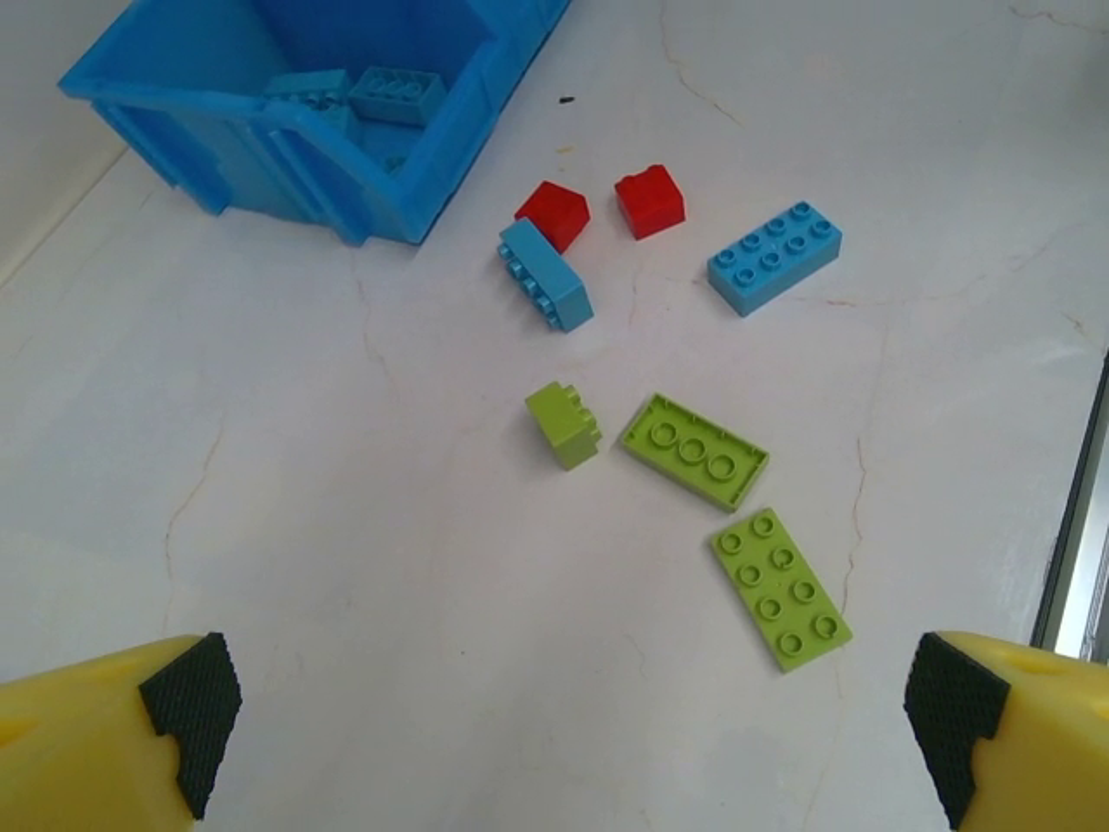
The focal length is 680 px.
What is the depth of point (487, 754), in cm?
29.5
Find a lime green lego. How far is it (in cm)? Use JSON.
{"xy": [791, 607], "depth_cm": 28.5}
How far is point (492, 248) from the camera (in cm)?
42.6
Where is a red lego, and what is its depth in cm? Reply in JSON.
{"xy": [652, 207], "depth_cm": 38.6}
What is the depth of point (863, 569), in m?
0.29
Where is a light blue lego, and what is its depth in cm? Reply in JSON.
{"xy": [799, 241], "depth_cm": 35.3}
